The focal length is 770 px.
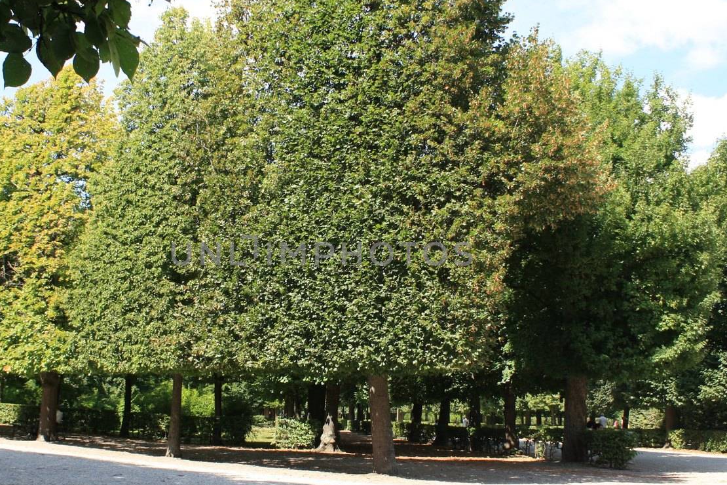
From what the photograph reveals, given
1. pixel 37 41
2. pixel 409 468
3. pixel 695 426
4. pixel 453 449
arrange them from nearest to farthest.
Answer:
1. pixel 37 41
2. pixel 409 468
3. pixel 453 449
4. pixel 695 426

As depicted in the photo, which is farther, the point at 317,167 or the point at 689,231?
the point at 689,231

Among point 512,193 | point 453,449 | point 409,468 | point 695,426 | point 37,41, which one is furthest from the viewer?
point 695,426

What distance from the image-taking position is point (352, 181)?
17.8m

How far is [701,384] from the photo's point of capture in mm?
34915

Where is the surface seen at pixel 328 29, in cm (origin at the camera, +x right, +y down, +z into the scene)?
(-86, -519, 1877)

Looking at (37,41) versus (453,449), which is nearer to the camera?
(37,41)

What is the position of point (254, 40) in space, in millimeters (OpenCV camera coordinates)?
(-2819, -5193, 19724)

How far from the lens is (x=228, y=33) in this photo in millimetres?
20930

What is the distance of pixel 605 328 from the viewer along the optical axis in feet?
72.2

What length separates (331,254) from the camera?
1777cm

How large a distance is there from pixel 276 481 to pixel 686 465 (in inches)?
632

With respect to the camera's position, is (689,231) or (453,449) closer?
(689,231)

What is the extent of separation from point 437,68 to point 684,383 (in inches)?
948

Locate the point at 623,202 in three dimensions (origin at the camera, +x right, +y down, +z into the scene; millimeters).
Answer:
(7620, -1180, 23038)

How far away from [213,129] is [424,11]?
21.0 feet

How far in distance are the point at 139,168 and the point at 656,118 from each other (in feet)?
59.5

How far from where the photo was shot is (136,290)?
21110 mm

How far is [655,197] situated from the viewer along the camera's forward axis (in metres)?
24.2

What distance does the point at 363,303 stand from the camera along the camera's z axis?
17123mm

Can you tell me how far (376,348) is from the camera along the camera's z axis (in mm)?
17021

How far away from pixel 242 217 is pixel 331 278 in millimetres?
3152

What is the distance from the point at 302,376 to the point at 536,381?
950 centimetres
